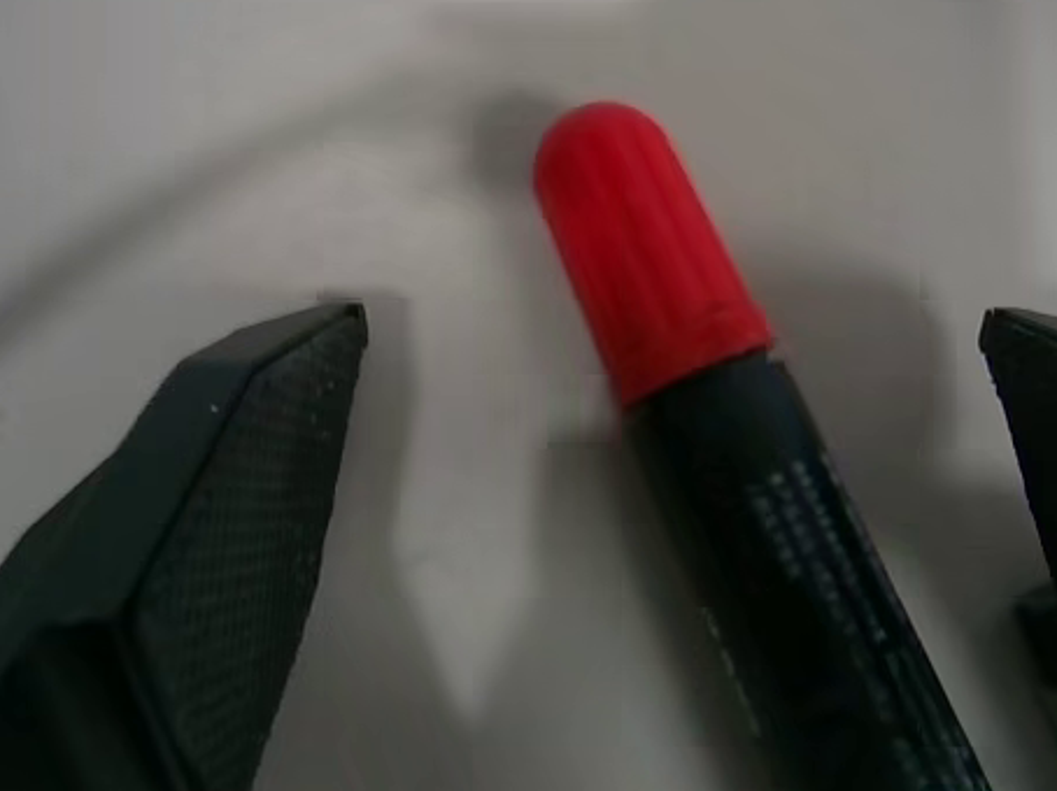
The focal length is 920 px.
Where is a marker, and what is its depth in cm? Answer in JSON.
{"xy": [857, 727], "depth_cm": 8.1}
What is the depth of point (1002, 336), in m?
0.09
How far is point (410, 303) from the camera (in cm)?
10.3
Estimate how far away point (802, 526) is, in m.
0.09
